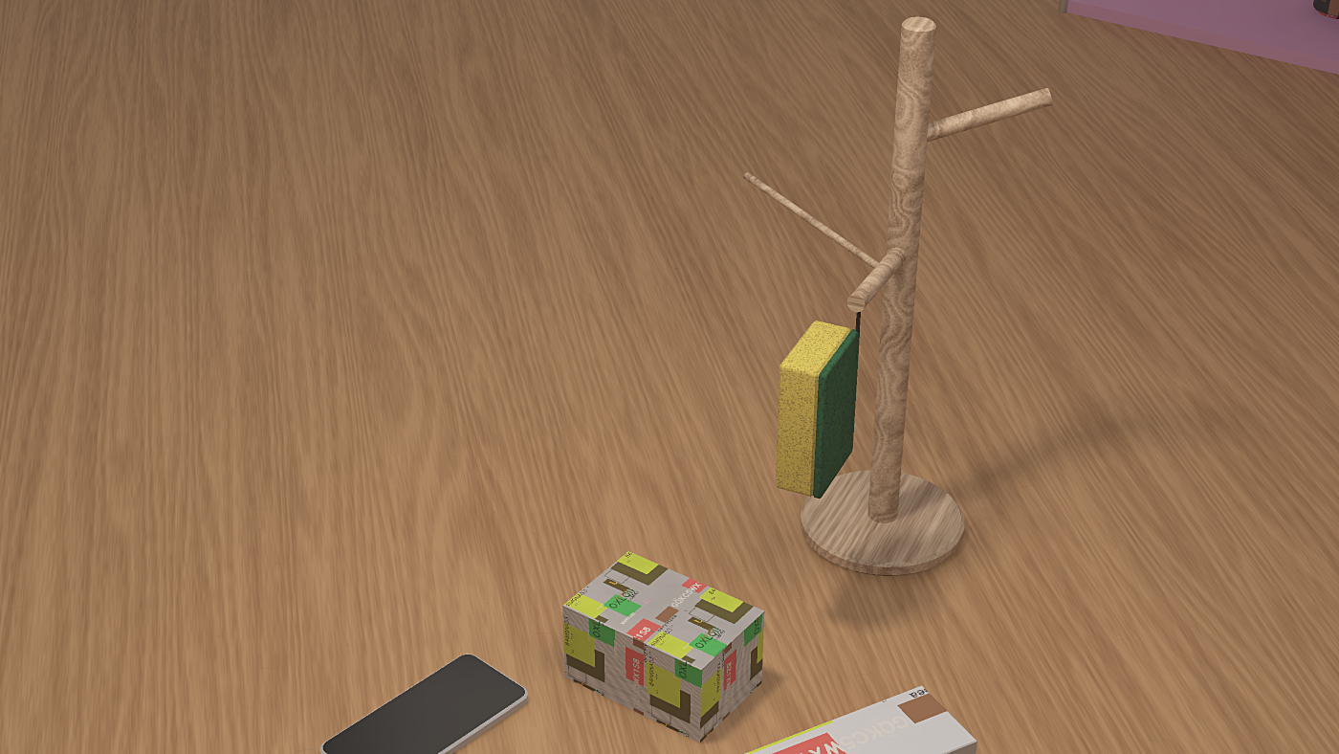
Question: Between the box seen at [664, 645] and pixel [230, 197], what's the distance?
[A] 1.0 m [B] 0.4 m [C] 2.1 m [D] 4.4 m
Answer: [A] 1.0 m

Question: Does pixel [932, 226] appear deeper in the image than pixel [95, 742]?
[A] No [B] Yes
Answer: [B] Yes

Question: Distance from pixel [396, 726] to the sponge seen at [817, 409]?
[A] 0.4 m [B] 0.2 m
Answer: [A] 0.4 m

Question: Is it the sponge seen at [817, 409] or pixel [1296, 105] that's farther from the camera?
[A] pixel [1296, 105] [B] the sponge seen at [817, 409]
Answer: [A] pixel [1296, 105]

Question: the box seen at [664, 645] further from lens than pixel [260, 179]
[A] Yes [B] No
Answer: [B] No

